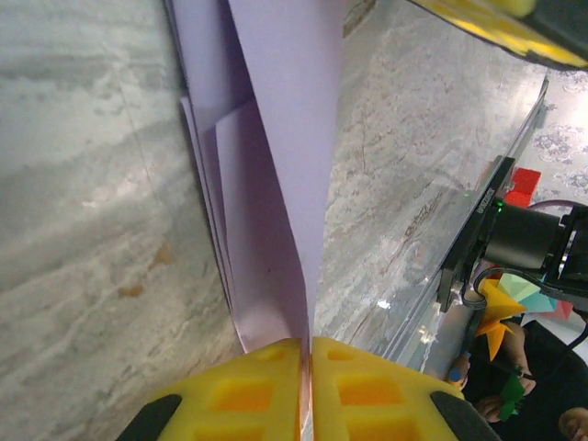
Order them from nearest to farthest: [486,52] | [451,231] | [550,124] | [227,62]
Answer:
[227,62] < [486,52] < [451,231] < [550,124]

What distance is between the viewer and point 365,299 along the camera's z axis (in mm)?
163

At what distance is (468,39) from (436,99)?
37mm

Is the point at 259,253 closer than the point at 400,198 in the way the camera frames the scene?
Yes

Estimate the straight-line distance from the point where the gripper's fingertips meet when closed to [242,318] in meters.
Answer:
0.020

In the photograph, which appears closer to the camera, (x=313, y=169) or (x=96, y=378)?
(x=96, y=378)

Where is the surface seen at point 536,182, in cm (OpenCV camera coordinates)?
(32.8, -5.3, 49.3)

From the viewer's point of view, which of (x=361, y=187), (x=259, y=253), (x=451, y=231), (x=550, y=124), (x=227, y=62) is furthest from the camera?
(x=550, y=124)

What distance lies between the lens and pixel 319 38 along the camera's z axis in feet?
0.241

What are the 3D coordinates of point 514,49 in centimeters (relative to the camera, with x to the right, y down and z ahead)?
(5.0, -3.9, 8.2)

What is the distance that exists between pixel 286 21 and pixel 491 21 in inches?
1.46

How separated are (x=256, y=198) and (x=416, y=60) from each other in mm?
89

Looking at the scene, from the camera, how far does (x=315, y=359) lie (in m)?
0.077

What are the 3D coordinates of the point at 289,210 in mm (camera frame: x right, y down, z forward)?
(-2, -2, 80)

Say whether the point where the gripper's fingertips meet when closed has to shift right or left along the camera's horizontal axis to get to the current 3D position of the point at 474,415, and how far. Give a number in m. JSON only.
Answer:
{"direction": "right", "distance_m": 0.027}

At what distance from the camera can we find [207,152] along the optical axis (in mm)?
64

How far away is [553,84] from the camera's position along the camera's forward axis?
51.2 centimetres

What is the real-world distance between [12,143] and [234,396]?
0.057m

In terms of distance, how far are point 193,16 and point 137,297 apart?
47 millimetres

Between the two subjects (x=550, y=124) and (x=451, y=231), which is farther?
(x=550, y=124)

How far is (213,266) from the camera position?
76 millimetres

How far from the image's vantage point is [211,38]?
2.20 inches

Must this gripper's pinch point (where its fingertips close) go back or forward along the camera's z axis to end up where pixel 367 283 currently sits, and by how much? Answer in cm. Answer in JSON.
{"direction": "forward", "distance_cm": 6.6}

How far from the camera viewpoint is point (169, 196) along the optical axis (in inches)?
2.44

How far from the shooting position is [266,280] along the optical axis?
8.6 cm

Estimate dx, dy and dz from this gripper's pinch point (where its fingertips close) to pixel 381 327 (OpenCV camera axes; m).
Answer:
(0.046, 0.025, 0.110)
